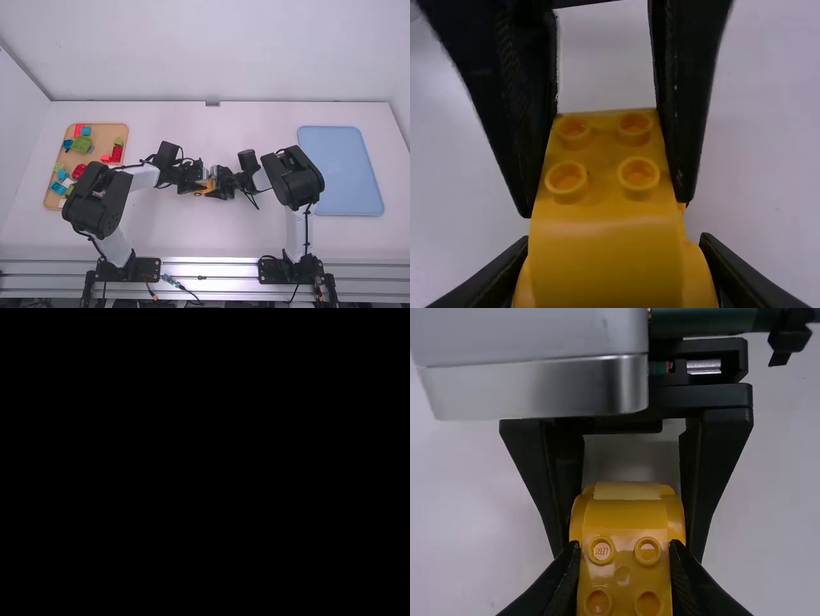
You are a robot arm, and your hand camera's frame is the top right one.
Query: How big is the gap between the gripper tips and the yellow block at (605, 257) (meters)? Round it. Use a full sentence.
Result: The gap between the jaw tips and the yellow block at (605, 257) is about 0.04 m.
